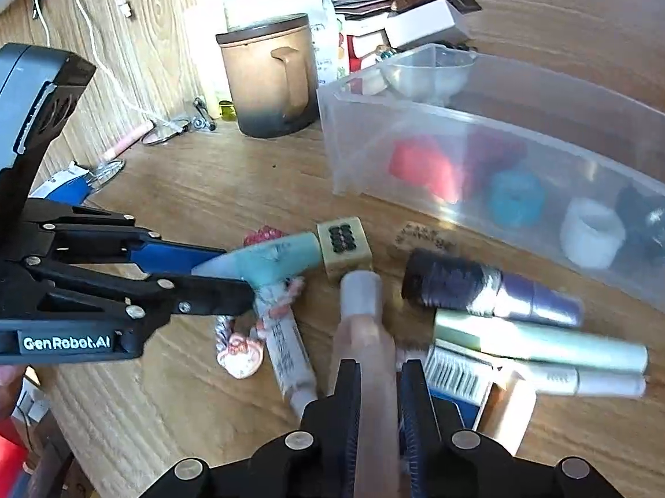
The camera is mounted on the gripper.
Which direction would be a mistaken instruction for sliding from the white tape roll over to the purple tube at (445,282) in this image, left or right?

right

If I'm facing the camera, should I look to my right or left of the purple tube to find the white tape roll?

left

